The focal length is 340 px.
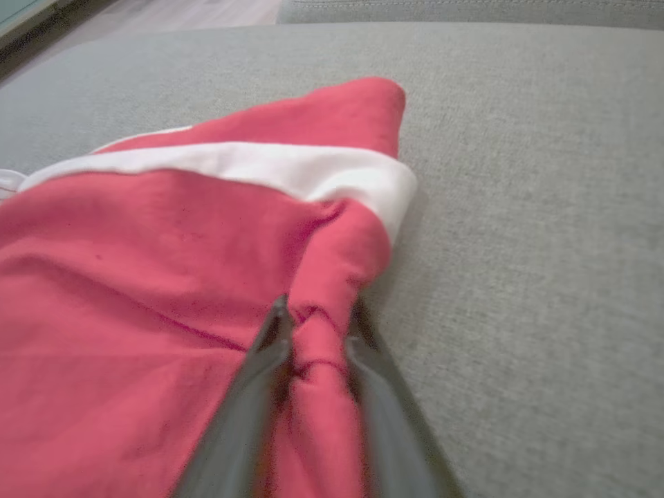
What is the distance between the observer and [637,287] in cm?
11.7

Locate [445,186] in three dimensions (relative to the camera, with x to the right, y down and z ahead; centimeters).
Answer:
(5.0, -2.7, 15.5)

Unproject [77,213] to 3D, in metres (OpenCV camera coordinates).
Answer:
(-0.101, -0.014, 0.130)

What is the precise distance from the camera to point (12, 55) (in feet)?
4.937

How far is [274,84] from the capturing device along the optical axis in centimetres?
23.7

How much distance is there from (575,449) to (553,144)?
0.440 ft

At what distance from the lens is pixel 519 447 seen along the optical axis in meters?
0.092

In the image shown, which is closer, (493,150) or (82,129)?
(493,150)

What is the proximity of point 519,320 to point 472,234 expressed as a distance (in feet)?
0.126

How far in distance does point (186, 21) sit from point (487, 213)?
5.657ft

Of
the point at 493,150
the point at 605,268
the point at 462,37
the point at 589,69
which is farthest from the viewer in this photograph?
the point at 462,37

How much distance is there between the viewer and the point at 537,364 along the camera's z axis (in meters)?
0.105

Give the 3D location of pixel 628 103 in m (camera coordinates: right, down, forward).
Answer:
(0.154, -0.076, 0.184)

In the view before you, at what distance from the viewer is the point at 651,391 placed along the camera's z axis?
9.7 centimetres

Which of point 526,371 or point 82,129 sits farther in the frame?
point 82,129

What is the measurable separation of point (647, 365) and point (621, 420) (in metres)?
0.021

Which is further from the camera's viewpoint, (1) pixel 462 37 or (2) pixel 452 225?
(1) pixel 462 37

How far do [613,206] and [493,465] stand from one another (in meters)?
0.113

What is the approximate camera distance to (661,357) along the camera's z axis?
0.103 metres

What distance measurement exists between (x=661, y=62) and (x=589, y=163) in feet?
0.274

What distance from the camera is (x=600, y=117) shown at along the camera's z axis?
0.586ft

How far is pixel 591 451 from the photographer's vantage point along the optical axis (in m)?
0.090

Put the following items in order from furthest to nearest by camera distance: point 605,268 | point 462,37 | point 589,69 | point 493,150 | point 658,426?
point 462,37 > point 589,69 > point 493,150 > point 605,268 > point 658,426
